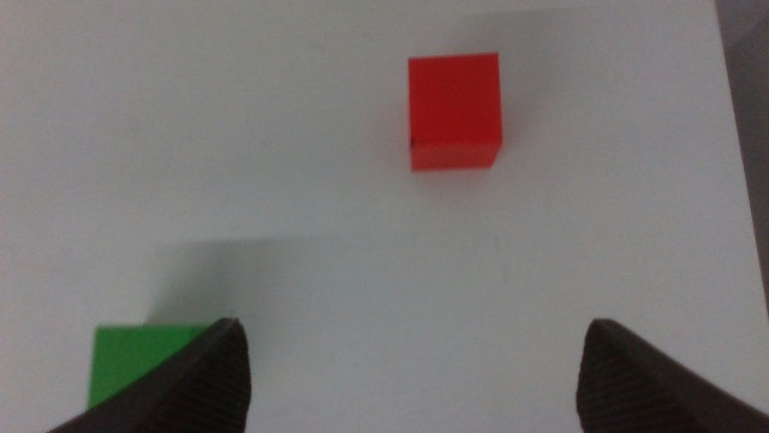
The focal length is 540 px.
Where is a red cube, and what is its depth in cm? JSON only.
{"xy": [455, 111], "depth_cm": 28.9}
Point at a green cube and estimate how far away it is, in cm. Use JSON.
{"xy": [136, 362], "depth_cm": 27.0}
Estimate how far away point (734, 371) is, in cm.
29.8
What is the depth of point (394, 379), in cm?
31.0
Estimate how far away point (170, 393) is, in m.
0.08
